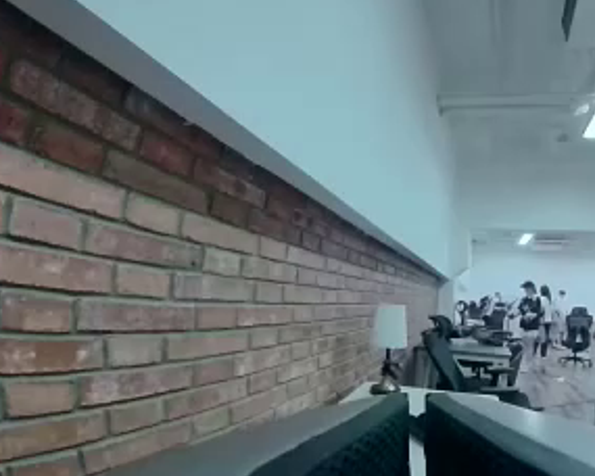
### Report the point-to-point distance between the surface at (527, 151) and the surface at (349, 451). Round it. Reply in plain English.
The Euclidean distance from the surface at (527, 151) to the surface at (349, 451) measures 4.2 metres.

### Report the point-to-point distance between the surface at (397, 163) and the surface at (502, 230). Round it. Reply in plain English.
The Euclidean distance from the surface at (397, 163) to the surface at (502, 230) measures 2.8 metres.

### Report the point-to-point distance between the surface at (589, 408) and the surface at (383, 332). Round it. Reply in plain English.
The Euclidean distance from the surface at (589, 408) to the surface at (383, 332) measures 3.1 metres.

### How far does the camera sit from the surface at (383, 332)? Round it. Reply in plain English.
The surface at (383, 332) lies at roughly 1.2 metres from the camera.

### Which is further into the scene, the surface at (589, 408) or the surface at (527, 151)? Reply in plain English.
Seen from the camera, of the surface at (589, 408) and the surface at (527, 151) the further one is the surface at (527, 151).

